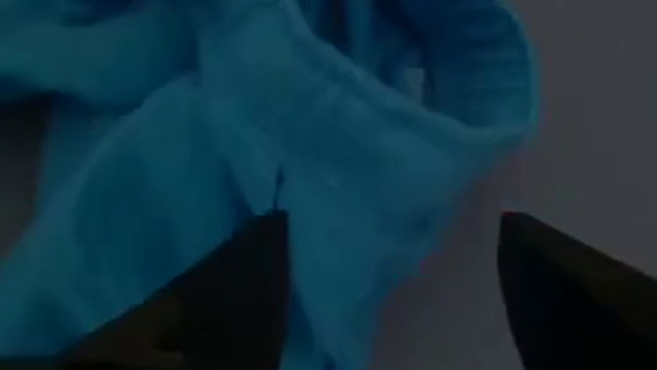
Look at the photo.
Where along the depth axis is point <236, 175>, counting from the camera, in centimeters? 16.8 centimeters
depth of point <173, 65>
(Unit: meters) 0.194 meters
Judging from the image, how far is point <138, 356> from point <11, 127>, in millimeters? 178 millimeters
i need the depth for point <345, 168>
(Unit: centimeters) 15.7 centimeters
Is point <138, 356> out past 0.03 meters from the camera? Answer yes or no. Yes
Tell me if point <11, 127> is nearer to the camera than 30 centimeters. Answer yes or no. Yes
